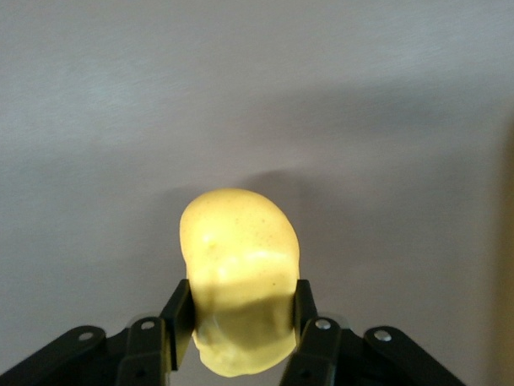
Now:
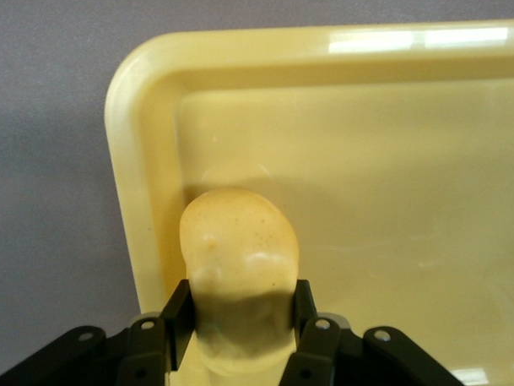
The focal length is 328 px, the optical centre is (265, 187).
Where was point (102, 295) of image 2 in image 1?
[467, 296]
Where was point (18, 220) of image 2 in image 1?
[414, 233]
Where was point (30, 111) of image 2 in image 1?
[449, 140]
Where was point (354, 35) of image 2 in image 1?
out of view
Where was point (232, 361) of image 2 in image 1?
moved
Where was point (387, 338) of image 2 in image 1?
on the gripper
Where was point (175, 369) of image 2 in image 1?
on the gripper
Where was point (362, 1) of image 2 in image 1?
out of view
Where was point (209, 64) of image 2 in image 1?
out of view
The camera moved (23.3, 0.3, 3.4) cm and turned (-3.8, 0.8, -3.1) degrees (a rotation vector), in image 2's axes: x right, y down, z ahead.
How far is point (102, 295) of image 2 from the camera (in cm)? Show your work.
Same point in image 1: (467, 296)
Lens distortion: small
Corrected for the turn = (467, 296) rotated by (3.8, -0.8, 3.1) degrees = (451, 282)
Shift in x = 451 - 102 = 349 px
Pixels from centre = 451 - 265 = 186 px
Depth = (focal length * move right - pixels from centre * move ahead) / shift = (328 * 23.3 - 186 * 3.4) / 349 = (7642.4 - 632.4) / 349 = 7010 / 349 = 20.1 cm
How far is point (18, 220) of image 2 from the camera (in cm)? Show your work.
Same point in image 1: (414, 233)
Lens distortion: small
Corrected for the turn = (414, 233) rotated by (3.8, -0.8, 3.1) degrees = (405, 219)
Shift in x = 405 - 18 = 387 px
Pixels from centre = 405 - 265 = 140 px
Depth = (focal length * move right - pixels from centre * move ahead) / shift = (328 * 23.3 - 140 * 3.4) / 387 = (7642.4 - 476) / 387 = 7166.4 / 387 = 18.5 cm
